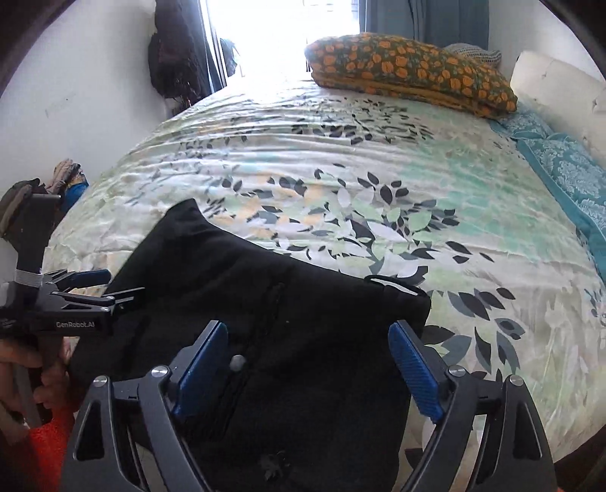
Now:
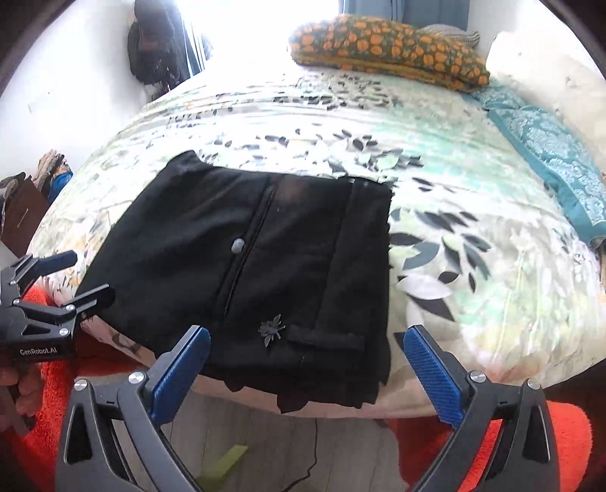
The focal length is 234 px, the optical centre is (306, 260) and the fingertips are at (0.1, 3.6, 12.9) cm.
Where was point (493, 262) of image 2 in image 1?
[524, 351]
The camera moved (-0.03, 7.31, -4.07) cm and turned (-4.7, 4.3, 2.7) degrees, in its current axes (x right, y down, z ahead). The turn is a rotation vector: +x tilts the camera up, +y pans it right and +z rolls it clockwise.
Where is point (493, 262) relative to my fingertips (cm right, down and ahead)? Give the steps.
Match in image 1: (524, 351)
Lens distortion: too large to triangulate
Estimated depth ≈ 22.4 cm
Right of the camera ≈ 23.5 cm
Down from the camera ≈ 0.2 cm
From the fingertips = (right, down, depth) - fingertips = (23.5, 0.2, 22.4) - (0.1, 3.6, 12.9) = (23.4, -3.4, 9.5) cm
If I closed now, would that point be between the fingertips? no
